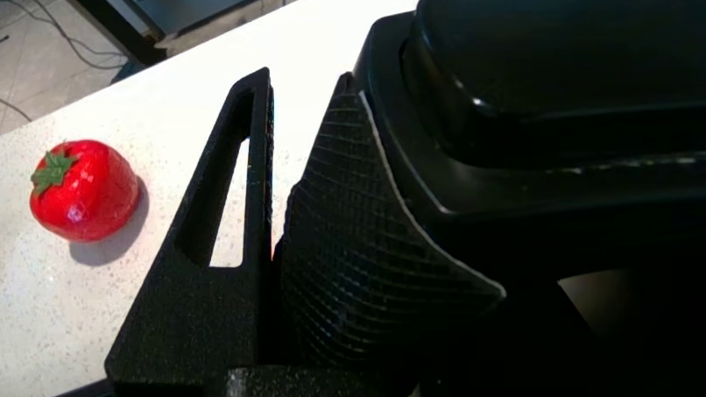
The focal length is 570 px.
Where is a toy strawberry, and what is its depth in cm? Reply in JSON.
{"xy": [84, 189], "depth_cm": 40.0}
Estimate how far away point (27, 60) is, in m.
2.316
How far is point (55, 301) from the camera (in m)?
0.434
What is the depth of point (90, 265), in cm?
43.7
